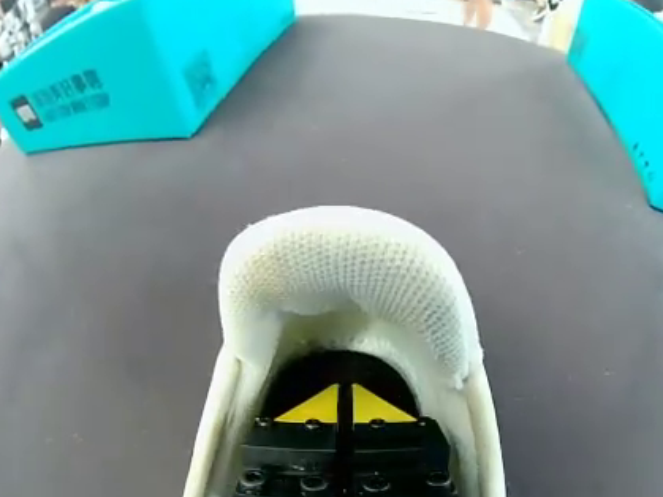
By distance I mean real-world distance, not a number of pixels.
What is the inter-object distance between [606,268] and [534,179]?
8.4cm

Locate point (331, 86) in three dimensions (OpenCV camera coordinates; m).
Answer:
(-0.001, -0.154, 0.290)

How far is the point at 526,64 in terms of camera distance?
31.9cm

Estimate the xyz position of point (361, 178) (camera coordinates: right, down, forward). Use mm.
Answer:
(20, -47, 219)

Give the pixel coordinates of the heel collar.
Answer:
(340, 271)

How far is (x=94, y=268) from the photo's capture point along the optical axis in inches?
7.84

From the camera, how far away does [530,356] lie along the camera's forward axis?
0.474 feet

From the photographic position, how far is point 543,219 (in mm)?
190

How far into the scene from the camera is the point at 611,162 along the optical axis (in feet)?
0.721

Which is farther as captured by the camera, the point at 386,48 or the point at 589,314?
the point at 386,48

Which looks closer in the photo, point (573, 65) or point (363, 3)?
point (573, 65)

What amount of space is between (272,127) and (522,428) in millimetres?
270

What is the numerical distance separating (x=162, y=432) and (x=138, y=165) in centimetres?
22.2

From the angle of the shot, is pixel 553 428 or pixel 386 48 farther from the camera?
pixel 386 48

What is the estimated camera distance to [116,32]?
173mm

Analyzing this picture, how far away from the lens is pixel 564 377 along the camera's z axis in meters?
0.135

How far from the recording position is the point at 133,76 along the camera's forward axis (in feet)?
0.691

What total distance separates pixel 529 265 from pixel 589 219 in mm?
77
